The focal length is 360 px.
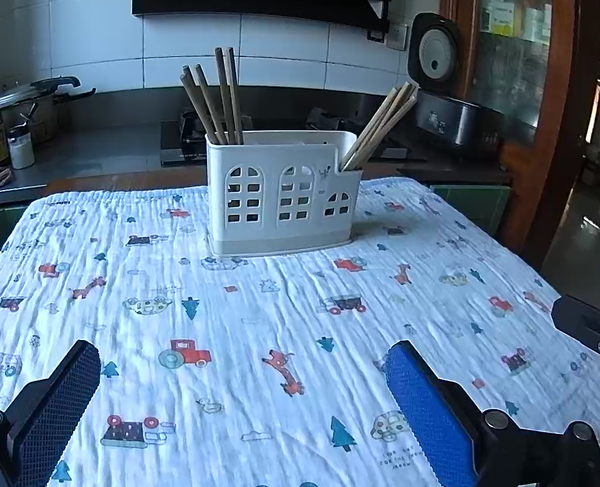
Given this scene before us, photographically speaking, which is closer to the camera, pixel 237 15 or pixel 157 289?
pixel 157 289

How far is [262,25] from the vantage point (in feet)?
3.497

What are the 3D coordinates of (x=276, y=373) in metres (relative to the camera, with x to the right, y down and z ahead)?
(-0.018, 0.112, 0.293)

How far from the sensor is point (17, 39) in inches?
29.85

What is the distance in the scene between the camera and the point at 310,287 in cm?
39.7

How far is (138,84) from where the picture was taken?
102.7 centimetres

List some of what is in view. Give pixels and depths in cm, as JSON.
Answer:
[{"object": "white plastic utensil caddy", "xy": [281, 193], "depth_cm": 41.5}]

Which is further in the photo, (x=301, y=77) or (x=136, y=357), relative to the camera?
(x=301, y=77)

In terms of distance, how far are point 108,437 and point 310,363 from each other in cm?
18.2

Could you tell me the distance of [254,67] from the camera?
114.2 centimetres

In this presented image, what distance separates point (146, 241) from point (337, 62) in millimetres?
1102

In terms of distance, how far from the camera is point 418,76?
1.175m

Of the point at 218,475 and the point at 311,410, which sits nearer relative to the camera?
the point at 218,475

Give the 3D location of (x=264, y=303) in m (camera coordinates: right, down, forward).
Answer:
(-0.036, 0.063, 0.368)

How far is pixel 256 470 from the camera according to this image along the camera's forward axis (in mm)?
212

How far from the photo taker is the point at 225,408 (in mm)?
254

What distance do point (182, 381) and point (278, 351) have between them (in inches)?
3.60

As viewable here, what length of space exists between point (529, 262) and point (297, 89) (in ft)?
3.620
